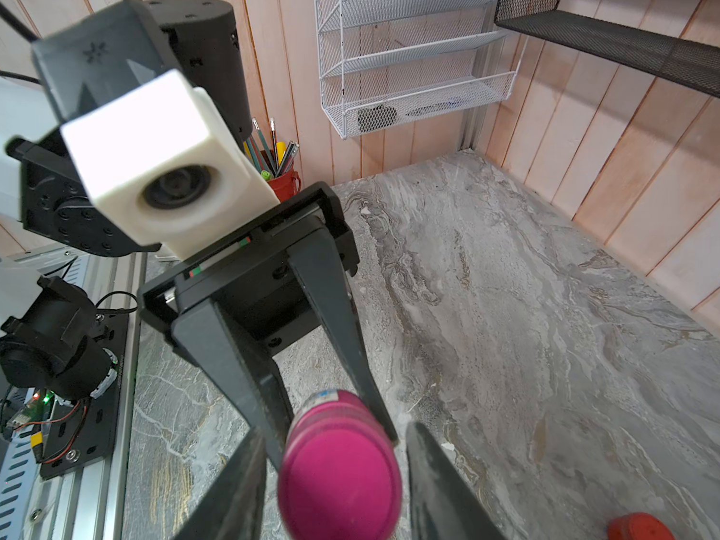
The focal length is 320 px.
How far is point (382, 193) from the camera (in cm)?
65.2
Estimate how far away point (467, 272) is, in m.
0.50
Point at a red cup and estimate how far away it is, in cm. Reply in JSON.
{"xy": [340, 486], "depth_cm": 7.8}
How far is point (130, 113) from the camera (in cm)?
7.0
